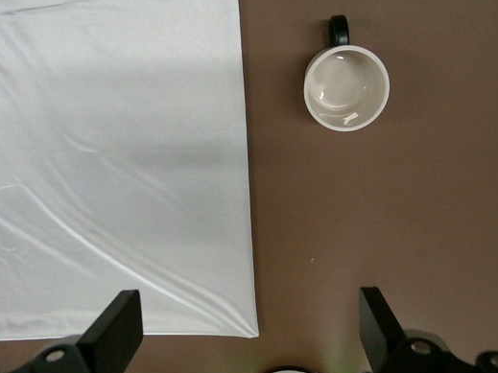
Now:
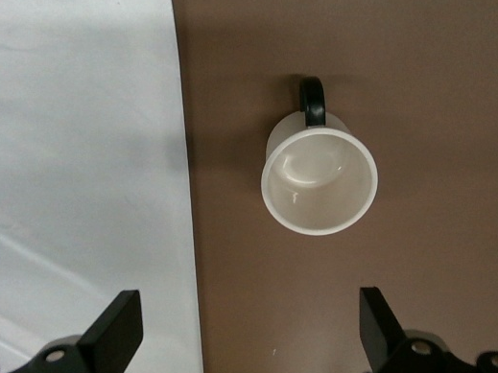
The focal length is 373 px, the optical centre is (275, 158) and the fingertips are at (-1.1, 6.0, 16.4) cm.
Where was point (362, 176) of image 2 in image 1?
[378, 87]
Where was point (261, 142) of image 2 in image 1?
[301, 73]
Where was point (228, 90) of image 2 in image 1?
[276, 34]
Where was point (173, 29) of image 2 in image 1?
out of view
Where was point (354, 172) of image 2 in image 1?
[373, 88]
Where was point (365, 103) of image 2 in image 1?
[380, 39]
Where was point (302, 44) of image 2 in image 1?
out of view
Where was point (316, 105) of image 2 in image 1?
[342, 33]
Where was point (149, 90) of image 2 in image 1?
[216, 35]
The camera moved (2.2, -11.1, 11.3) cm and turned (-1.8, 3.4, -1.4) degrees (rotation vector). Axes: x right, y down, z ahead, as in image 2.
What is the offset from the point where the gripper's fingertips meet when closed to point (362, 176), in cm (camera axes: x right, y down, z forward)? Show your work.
Same point in image 1: (378, 87)
Lens distortion: small
With the camera's turn undone = (378, 87) rotated by (1.8, -3.4, 1.4) degrees = (357, 78)
Disparity in y = 78 - 176 = -98 px
Pixels from centre = 78 - 158 = -80 px
Depth = (focal length * move down - pixels from centre * move ahead) / disparity = (373 * (-11.1) - (-80) * 11.3) / (-98) = (-4140.3 - (-904)) / (-98) = -3236.3 / (-98) = 33.0 cm
Right of the camera = (x - centre x) * depth / focal length = (362 - 275) * 33.0 / 373 = 7.7 cm
Down from the camera = (y - centre y) * depth / focal length = (176 - 158) * 33.0 / 373 = 1.6 cm
From the fingertips = (right, down, depth) - fingertips = (7.7, 1.6, 33.0) - (-1.1, 6.0, 16.4) = (8.8, -4.4, 16.6) cm
Between the fingers? no
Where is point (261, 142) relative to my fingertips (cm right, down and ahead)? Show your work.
Same point in image 1: (301, 73)
Lens distortion: small
With the camera's turn undone = (301, 73) rotated by (1.8, -3.4, 1.4) degrees = (281, 61)
Disparity in y = 61 - 142 = -81 px
Pixels from centre = 61 - 158 = -97 px
Depth = (focal length * move down - pixels from centre * move ahead) / disparity = (373 * (-11.1) - (-97) * 11.3) / (-81) = (-4140.3 - (-1096.1)) / (-81) = -3044.2 / (-81) = 37.6 cm
Right of the camera = (x - centre x) * depth / focal length = (261 - 275) * 37.6 / 373 = -1.4 cm
Down from the camera = (y - centre y) * depth / focal length = (142 - 158) * 37.6 / 373 = -1.6 cm
From the fingertips = (right, down, depth) - fingertips = (-1.4, -1.6, 37.6) - (-1.1, 6.0, 16.4) = (-0.3, -7.6, 21.2) cm
Between the fingers? no
